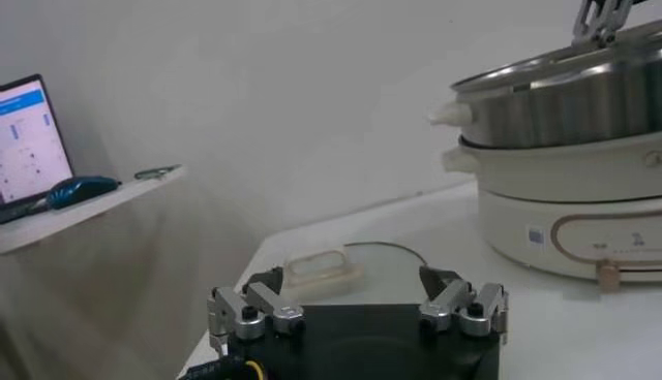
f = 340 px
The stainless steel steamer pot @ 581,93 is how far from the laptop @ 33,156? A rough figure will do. 94 cm
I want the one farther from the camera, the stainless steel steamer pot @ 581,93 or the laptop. The laptop
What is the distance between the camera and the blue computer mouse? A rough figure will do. 51 cm
